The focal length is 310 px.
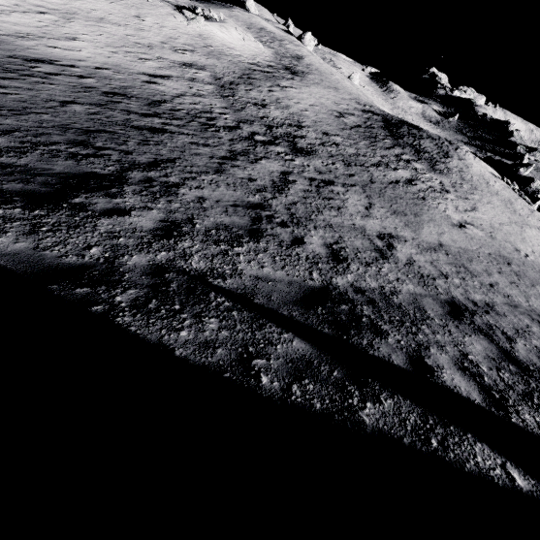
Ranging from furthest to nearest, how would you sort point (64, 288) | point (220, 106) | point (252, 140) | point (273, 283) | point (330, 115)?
point (330, 115) → point (220, 106) → point (252, 140) → point (273, 283) → point (64, 288)

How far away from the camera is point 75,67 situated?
15.9 meters

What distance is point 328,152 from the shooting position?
19343 millimetres

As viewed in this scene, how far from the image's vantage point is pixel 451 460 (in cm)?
307

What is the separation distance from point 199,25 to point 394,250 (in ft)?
116

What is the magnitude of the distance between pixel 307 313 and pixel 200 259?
83.1 inches

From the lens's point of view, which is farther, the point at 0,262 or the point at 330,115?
the point at 330,115

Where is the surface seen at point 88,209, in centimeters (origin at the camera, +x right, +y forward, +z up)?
(-335, 562, 111)

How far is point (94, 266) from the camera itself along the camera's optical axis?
4318 millimetres

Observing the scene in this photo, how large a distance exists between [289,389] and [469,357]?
3895mm

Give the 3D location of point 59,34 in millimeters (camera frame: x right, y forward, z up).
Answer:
(-13363, 19347, 14913)

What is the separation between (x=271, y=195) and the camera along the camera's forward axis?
10254mm

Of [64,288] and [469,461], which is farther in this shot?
[64,288]

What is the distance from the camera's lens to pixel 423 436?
3.24m

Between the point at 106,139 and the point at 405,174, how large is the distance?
59.0 ft

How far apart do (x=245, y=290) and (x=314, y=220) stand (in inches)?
209

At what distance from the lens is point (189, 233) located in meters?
6.19

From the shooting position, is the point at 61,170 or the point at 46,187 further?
the point at 61,170

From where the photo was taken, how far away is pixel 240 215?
26.1ft

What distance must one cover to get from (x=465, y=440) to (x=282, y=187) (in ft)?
31.1

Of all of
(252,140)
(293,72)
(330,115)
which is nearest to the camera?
(252,140)

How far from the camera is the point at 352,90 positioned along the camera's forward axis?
46.4 m

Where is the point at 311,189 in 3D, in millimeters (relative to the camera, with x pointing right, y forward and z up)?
(1637, 12532, 3221)
